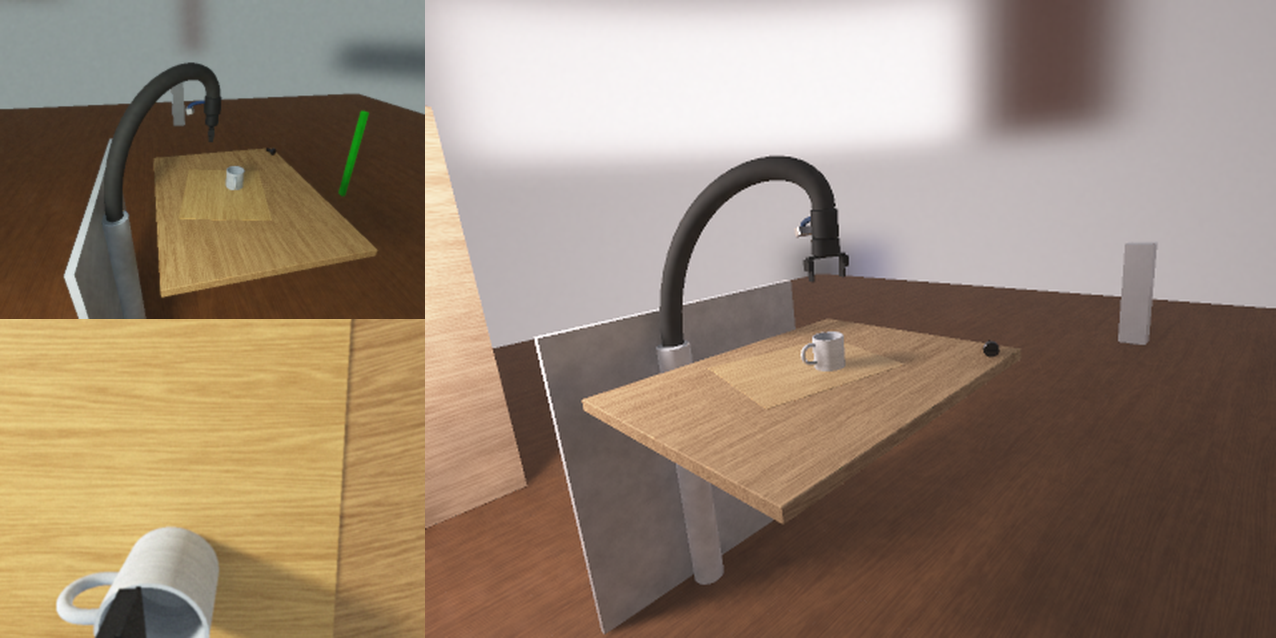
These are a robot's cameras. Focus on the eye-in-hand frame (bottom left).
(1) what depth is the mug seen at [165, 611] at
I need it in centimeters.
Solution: 35.1 centimeters
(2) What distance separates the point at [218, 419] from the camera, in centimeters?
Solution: 30.1 centimeters
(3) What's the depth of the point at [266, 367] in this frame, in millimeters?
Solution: 284 millimeters
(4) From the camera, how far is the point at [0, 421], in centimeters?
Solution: 31.9 centimeters
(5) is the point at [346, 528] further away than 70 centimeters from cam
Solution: No
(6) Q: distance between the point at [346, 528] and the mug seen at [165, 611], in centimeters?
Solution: 16.3 centimeters
